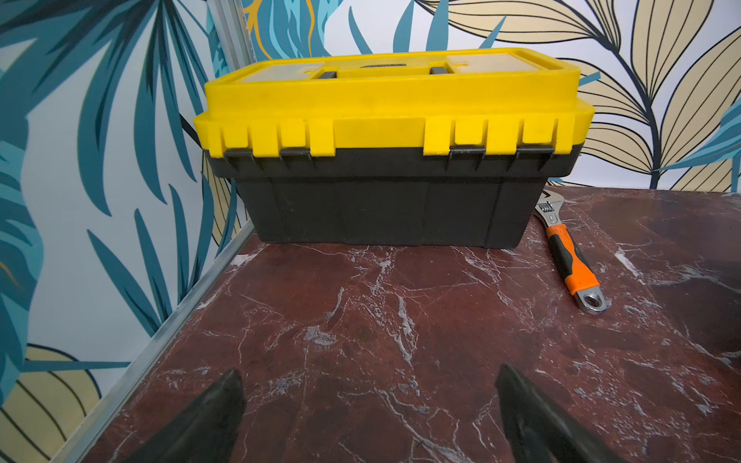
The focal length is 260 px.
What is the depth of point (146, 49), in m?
0.282
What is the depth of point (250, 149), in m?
0.243
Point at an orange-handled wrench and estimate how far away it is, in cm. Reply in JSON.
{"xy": [575, 271], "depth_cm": 27.1}
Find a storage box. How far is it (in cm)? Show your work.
Position in the image: (402, 148)
Edges: (209, 158), (580, 145)
Span in the image = √((580 - 209)² + (158 - 145)²) = 371 px
Real span ≈ 33.7 cm
Distance from the camera = focal length · real span / span in the image = 260 · 33.7 / 371 = 23.6 cm
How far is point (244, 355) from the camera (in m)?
0.237
